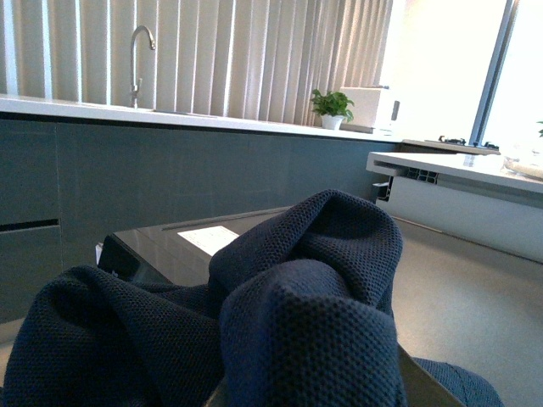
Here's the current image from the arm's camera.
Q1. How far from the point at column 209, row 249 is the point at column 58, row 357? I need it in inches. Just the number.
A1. 12.2

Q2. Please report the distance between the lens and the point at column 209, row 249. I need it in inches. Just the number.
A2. 15.5

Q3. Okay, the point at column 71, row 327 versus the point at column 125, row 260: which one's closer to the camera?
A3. point at column 71, row 327

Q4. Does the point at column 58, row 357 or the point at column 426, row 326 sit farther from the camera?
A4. point at column 426, row 326

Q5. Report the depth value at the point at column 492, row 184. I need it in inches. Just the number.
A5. 23.4

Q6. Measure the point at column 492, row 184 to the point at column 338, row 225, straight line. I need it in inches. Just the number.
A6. 24.7

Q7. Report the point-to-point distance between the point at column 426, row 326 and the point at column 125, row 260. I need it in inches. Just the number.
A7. 12.4

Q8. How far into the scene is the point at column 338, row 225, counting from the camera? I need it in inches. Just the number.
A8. 3.6

